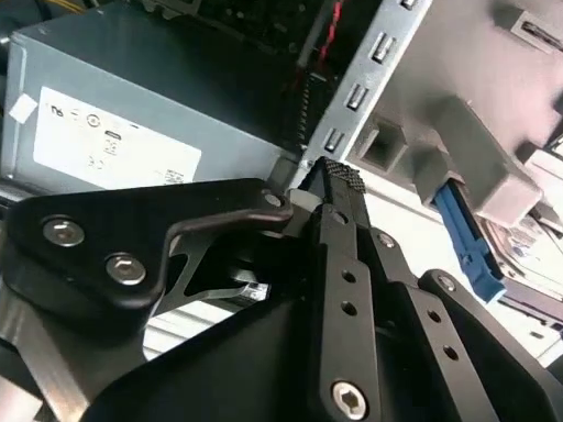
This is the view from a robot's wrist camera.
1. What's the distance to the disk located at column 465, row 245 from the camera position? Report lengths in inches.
11.1 inches.
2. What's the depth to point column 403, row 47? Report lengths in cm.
16.8 centimetres.
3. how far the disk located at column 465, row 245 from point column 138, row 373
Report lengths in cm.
26.2 centimetres.
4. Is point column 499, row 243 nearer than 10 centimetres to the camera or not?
No.
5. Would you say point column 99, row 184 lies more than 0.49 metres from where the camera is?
No.
